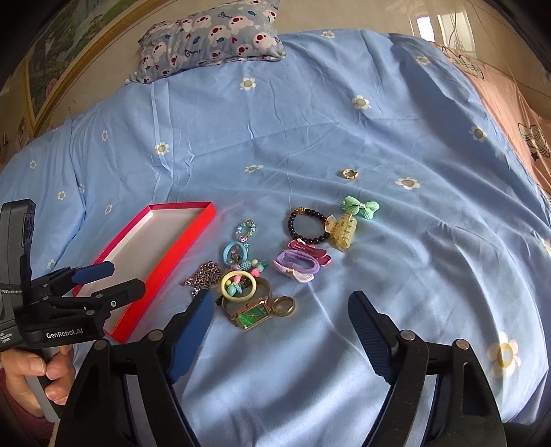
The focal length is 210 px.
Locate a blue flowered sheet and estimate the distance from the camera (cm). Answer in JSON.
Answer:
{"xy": [310, 120], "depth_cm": 48.3}

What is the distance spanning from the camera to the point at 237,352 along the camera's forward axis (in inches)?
6.57

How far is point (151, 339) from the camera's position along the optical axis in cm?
6.5

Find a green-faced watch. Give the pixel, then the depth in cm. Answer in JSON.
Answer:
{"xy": [253, 311], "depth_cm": 19.2}

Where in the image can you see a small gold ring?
[350,174]

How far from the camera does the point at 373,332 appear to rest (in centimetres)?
7.8

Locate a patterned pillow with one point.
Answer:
[210,38]

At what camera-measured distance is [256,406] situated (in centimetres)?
12.4

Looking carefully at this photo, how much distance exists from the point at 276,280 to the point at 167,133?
595mm

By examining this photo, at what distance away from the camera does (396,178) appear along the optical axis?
0.336 meters

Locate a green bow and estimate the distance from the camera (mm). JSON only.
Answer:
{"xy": [360, 206], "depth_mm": 255}

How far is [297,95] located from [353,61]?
214 millimetres

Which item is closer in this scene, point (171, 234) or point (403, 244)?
point (403, 244)

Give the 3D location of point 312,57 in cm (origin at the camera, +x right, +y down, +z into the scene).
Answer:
(9.3, -51.3, 44.2)

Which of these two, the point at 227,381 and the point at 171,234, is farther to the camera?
the point at 171,234

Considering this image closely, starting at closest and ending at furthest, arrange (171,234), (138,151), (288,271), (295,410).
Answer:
(295,410), (288,271), (171,234), (138,151)

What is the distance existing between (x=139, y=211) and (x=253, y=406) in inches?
23.49

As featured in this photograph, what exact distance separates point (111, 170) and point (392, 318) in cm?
90.9

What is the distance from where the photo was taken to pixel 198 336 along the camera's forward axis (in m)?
0.084

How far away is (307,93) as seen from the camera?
1.567 feet

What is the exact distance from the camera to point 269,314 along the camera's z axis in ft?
0.646

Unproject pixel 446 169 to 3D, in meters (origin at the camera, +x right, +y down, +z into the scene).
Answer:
(0.367, -0.148, 0.343)
